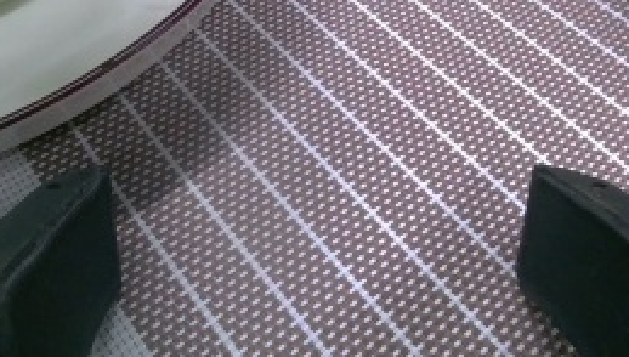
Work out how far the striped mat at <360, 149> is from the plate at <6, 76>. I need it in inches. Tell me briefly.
About 3.2 inches apart.
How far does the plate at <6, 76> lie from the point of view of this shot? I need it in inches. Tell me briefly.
The depth is 4.4 inches.
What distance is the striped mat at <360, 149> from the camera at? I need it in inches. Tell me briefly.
Approximately 4.6 inches.
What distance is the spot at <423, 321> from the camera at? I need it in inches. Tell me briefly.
That's 4.0 inches.
